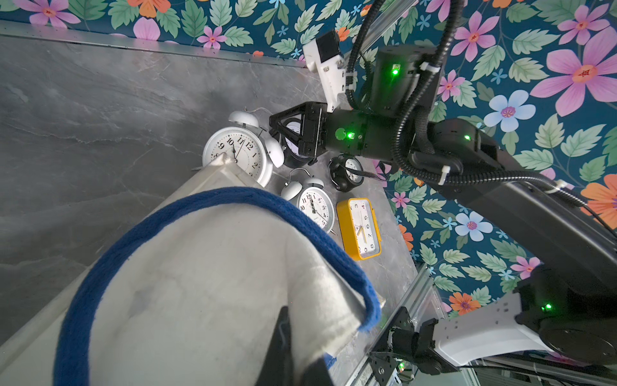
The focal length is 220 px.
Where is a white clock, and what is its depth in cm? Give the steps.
Pixel: (255, 150)
Endpoints: (212, 134), (283, 159)
Size in the image = sqrt((283 - 212)^2 + (159 - 134)^2) = 75 px
Real size: about 11.1 cm
Depth = focal length * real size / size in the image = 220 * 11.1 / 75 = 32.6 cm
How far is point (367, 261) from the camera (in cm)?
58.1
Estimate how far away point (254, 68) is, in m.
0.527
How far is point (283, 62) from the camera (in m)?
0.596
